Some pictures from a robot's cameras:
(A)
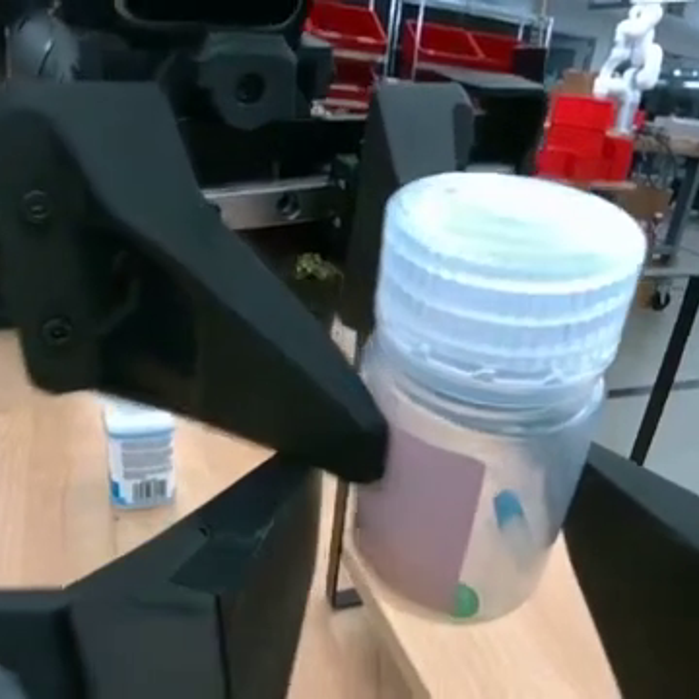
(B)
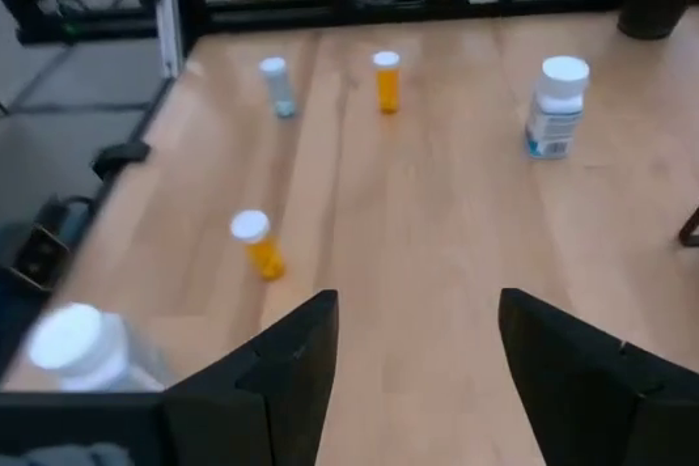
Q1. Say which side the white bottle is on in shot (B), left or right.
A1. right

